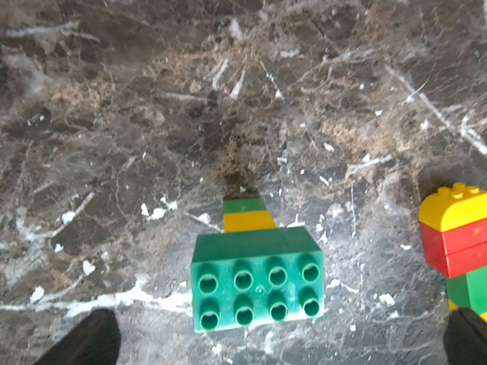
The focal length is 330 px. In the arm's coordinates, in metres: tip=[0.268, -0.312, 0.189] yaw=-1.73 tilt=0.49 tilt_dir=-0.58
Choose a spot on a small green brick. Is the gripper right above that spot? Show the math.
Small green brick: at (236, 206)
Spot straight below the gripper: (249, 247)
Error right in the picture ≈ 0.001 m
Error up in the picture ≈ 0.000 m
Picture right, in the arm's axes = (cos(yaw), sin(yaw)) = (cos(-1.73), sin(-1.73)) = (-0.159, -0.987)
Picture up, in the arm's axes = (-sin(yaw), cos(yaw)) = (0.987, -0.159)
Move = error right × picture right + error up × picture up = 0.001 × (-0.159, -0.987) + 0.000 × (0.987, -0.159) = (0.000, -0.001) m
New position = tip + move = (0.268, -0.312) + (0.000, -0.001) = (0.268, -0.313) m
Length of the move = √(0.000² + (-0.001)²) = 0.001 m
Lined up (within 0.02 m)? 0.001 < 0.02, so yes
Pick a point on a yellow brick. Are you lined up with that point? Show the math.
Yellow brick: at (262, 218)
Spot straight below the gripper: (249, 247)
Error right in the picture ≈ 0.015 m
Error up in the picture ≈ -0.001 m
Picture right, in the arm's axes = (cos(yaw), sin(yaw)) = (cos(-1.73), sin(-1.73)) = (-0.159, -0.987)
Picture up, in the arm's axes = (-sin(yaw), cos(yaw)) = (0.987, -0.159)
Move = error right × picture right + error up × picture up = 0.015 × (-0.159, -0.987) + (-0.001) × (0.987, -0.159) = (-0.003, -0.015) m
New position = tip + move = (0.268, -0.312) + (-0.003, -0.015) = (0.265, -0.327) m
Length of the move = √((-0.003)² + (-0.015)²) = 0.015 m
Lined up (within 0.02 m)? 0.015 < 0.02, so yes
